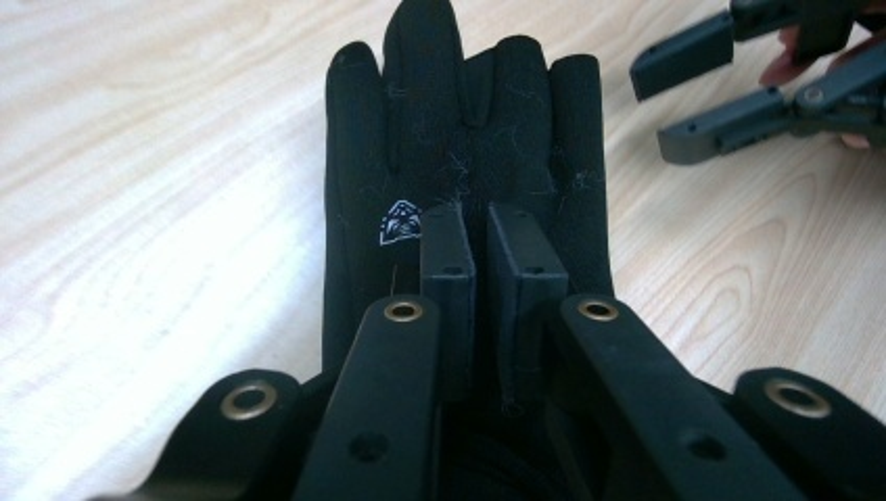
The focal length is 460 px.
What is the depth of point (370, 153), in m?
0.134
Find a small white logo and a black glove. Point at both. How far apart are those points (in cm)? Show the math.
Small white logo: pixel (400, 222), depth ≈ 13.0 cm
Black glove: pixel (460, 115), depth ≈ 13.8 cm
Difference in the image plane ≈ 3.7 cm
Depth difference = 13.8 - 13.0 = 0.8 cm
Total distance = √(difference in the image plane² + depth difference²) = √(3.7² + 0.8²) = 3.8 cm
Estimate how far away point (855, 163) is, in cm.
23.9
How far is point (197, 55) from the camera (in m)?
0.200
